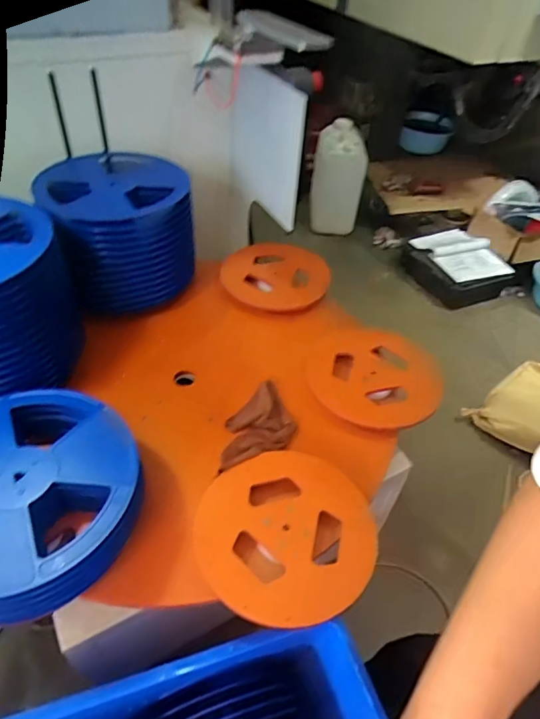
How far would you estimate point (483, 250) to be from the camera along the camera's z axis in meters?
2.102

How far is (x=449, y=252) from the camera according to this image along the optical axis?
6.938ft

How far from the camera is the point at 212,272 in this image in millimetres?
1251

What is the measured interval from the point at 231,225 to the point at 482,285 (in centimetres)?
116.0

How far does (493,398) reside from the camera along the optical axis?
168.7 centimetres

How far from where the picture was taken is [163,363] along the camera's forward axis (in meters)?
1.036

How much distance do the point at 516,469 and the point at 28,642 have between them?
1.410 metres

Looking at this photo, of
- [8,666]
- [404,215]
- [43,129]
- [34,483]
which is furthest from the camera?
[404,215]

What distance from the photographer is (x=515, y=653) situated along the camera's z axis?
272 millimetres

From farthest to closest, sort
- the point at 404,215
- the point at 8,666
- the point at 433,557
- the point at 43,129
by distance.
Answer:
the point at 404,215, the point at 433,557, the point at 43,129, the point at 8,666

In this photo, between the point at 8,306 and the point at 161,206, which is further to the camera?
the point at 161,206

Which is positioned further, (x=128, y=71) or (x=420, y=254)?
(x=420, y=254)

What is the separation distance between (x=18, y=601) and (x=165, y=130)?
119.1 cm

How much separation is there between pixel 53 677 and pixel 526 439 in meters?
1.421

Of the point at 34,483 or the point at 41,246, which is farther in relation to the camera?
the point at 41,246

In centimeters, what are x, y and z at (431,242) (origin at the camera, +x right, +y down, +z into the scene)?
(71.3, -51.9, 213.0)

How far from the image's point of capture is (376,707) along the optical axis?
70.9 cm

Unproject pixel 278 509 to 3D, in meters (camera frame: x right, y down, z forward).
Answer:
(0.013, 0.239, 0.768)

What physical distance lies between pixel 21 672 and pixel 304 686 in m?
0.628

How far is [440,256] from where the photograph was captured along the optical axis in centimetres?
209.8

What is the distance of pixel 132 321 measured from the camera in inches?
44.37

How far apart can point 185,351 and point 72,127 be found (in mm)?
607

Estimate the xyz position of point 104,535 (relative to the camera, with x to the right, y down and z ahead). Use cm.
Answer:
(-22.3, 23.8, 65.1)
